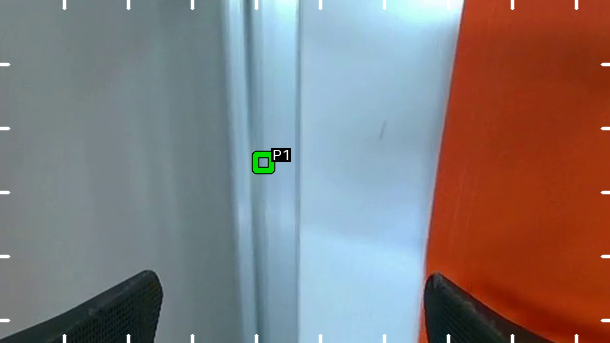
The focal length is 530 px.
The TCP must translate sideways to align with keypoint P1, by 2.0 centimeters to the left.
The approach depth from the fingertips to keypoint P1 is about 12.3 centimeters.
